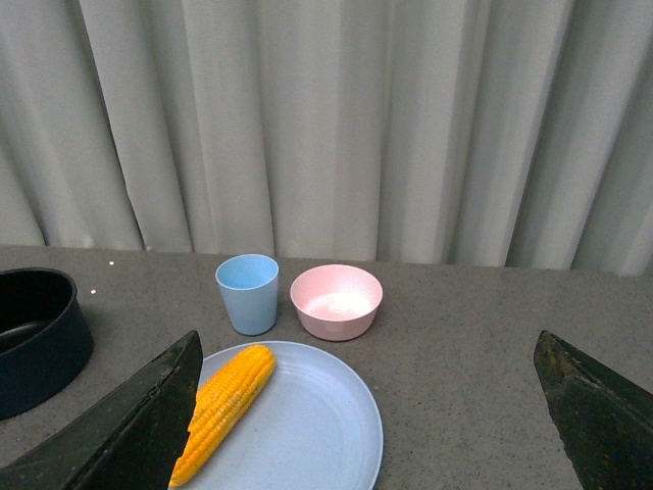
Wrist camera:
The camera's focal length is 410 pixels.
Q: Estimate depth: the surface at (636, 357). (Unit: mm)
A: 489 millimetres
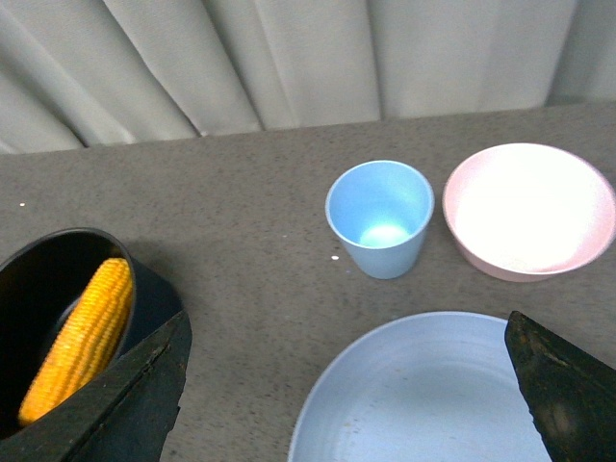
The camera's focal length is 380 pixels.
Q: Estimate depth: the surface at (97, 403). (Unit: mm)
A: 67 millimetres
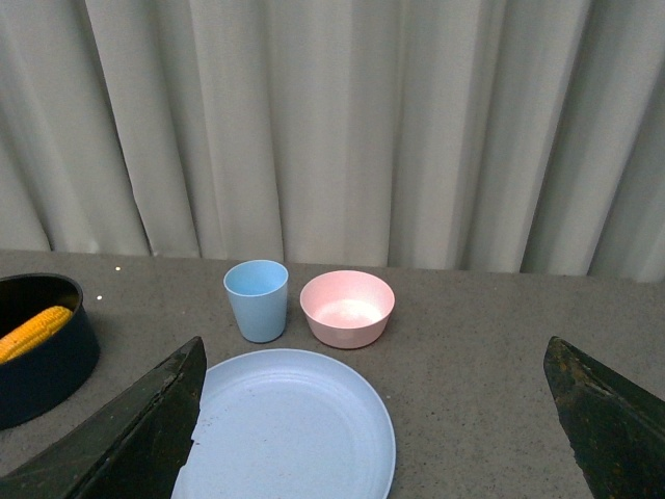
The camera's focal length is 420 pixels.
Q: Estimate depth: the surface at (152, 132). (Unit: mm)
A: 572 millimetres
